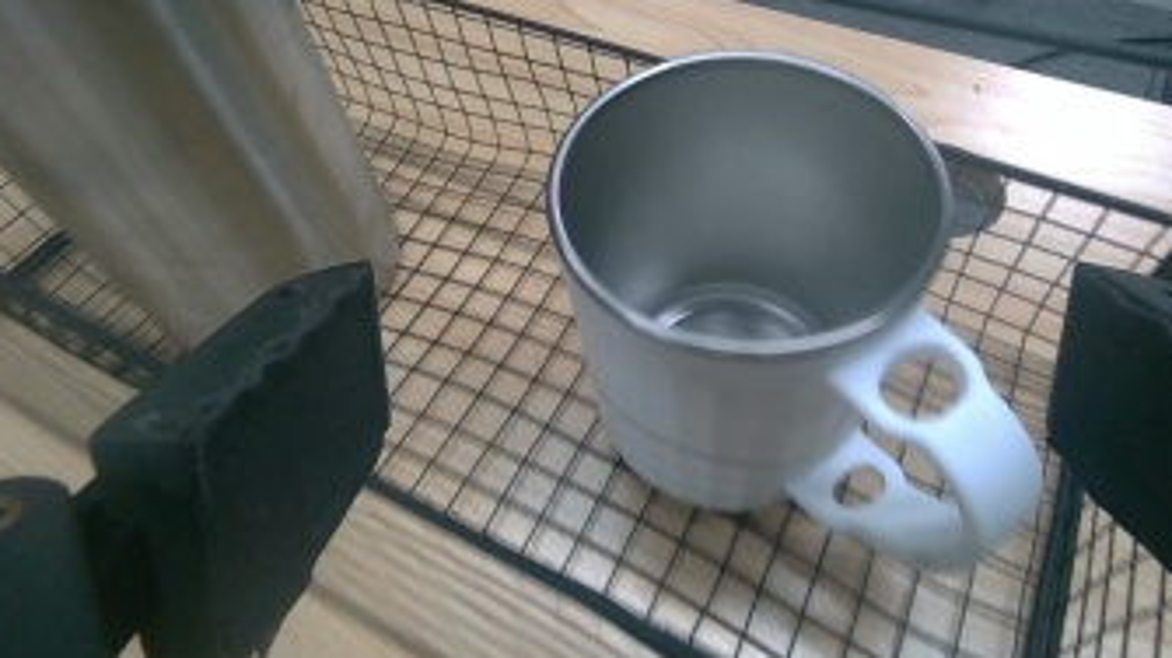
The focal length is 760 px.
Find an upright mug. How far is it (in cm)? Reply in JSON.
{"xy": [750, 267], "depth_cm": 23.8}
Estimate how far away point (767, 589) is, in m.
0.209
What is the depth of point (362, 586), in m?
0.216
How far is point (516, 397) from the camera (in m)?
0.249
